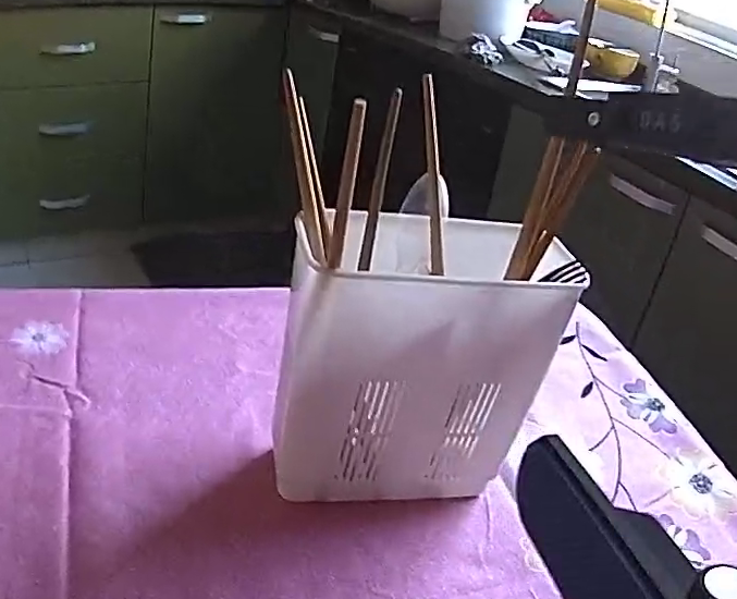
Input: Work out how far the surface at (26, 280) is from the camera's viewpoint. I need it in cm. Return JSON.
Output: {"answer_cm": 170}
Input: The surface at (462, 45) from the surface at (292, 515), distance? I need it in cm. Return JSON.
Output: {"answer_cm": 123}
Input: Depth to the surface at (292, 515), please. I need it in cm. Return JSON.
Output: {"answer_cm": 37}
